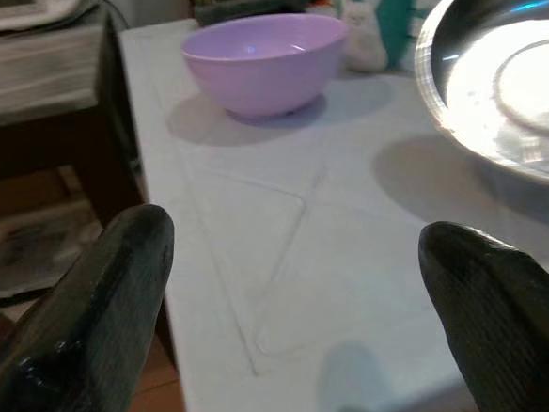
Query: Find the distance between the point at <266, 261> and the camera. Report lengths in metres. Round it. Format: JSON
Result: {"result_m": 0.20}
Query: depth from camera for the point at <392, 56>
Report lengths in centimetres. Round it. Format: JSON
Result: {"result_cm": 38}
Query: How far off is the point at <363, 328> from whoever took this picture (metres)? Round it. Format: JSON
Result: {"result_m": 0.17}
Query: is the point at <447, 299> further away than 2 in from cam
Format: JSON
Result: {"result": true}
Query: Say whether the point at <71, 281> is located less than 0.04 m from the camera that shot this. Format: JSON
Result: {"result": false}
